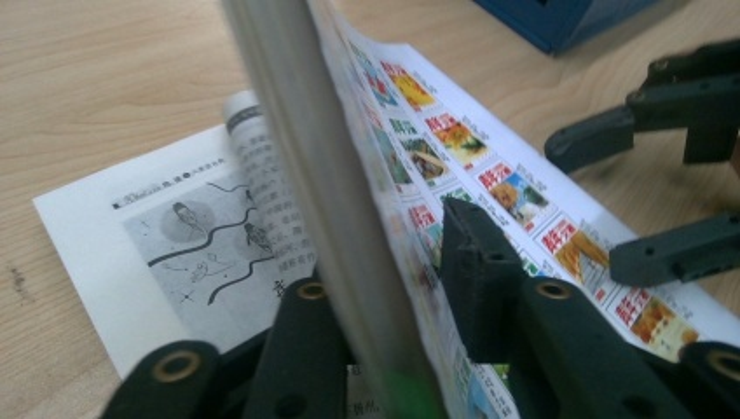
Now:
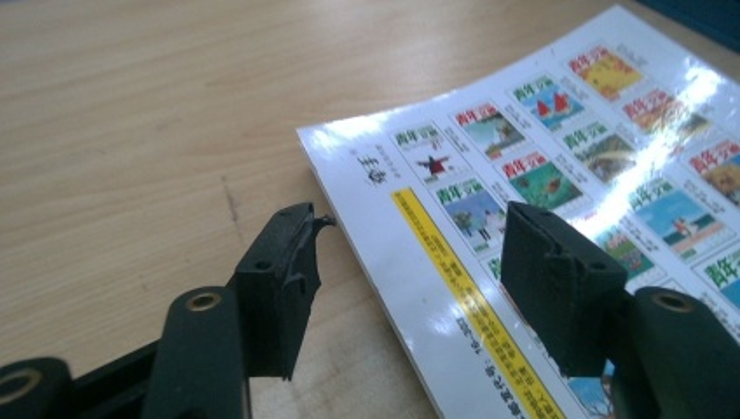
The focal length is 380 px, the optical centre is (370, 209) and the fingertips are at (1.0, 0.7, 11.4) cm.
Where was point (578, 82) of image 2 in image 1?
[390, 81]
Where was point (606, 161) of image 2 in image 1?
[422, 160]
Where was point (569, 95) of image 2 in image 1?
[386, 86]
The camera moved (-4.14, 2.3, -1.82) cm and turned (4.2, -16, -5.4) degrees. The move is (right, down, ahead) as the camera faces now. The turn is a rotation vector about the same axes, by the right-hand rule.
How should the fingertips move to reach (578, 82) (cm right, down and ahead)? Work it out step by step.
In image 1: (390, 81)
Lens distortion: small
Without the rotation = (390, 81) rotated by (-4.2, 16, 5.4) degrees = (511, 112)
Shift in x = 511 - 578 = -67 px
Pixels from centre = 511 - 370 = 141 px
Depth = (focal length · move right - pixels from centre · move ahead) / shift = (380 · (-4.14) - 141 · (-1.82)) / (-67) = (-1573.2 - (-256.62)) / (-67) = -1316.58 / (-67) = 19.7 cm
Right of the camera = (x - centre x) · depth / focal length = (578 - 370) · 19.7 / 380 = 10.8 cm
Down from the camera = (y - centre y) · depth / focal length = (82 - 209) · 19.7 / 380 = -6.6 cm
Offset = (right, down, depth) - fingertips = (10.8, -6.6, 19.7) - (1.0, 0.7, 11.4) = (9.8, -7.3, 8.3) cm
Would closing now pinch that exact spot? no
